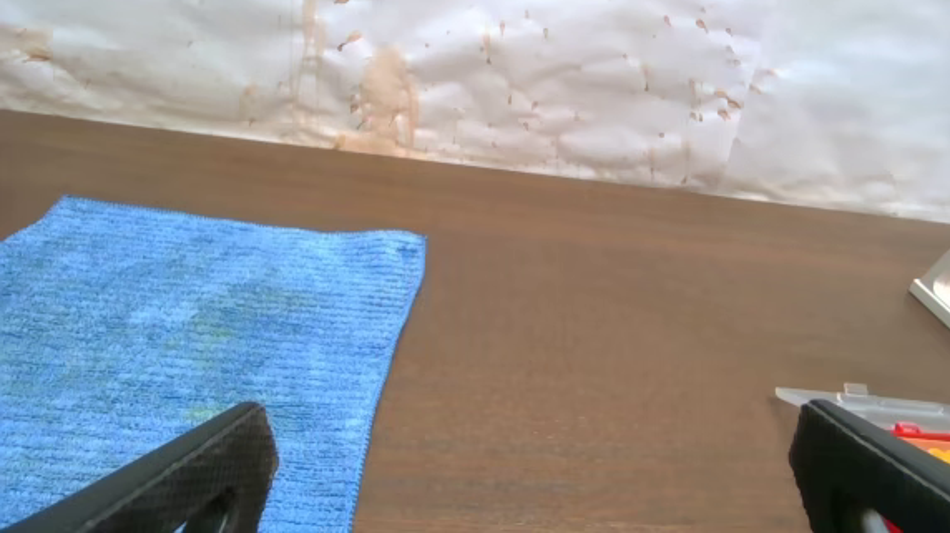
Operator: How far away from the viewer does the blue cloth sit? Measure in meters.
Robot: 0.321m
